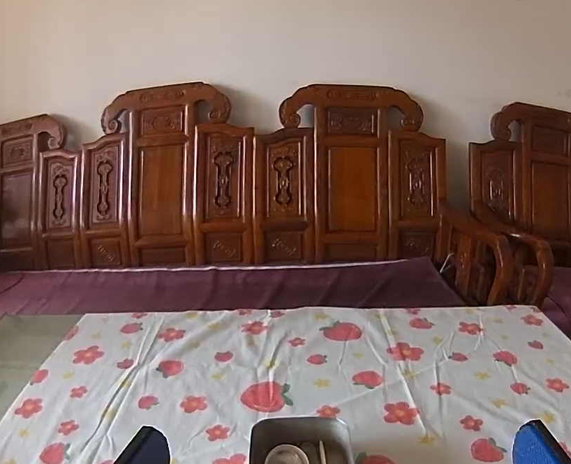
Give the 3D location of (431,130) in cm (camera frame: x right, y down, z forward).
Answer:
(54.2, -40.3, 155.5)

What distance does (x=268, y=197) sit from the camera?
1558mm

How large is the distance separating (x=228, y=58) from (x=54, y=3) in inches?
34.63

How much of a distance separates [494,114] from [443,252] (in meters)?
0.600

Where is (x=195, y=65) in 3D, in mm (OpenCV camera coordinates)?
(-357, -647, 1553)

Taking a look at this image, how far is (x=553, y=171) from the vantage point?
147.9 cm

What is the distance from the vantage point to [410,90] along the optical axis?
153.1cm

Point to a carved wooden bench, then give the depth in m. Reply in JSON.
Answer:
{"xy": [204, 203], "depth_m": 1.569}

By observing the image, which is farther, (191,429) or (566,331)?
(566,331)

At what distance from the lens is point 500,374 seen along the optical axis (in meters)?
0.657

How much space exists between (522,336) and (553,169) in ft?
3.370

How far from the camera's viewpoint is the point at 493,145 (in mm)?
1504

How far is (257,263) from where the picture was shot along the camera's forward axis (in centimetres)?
155.9

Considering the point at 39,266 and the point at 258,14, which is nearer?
the point at 258,14

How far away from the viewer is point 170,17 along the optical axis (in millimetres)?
1508

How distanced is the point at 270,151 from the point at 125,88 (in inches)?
25.92

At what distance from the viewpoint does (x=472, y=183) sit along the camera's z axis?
1.520 metres
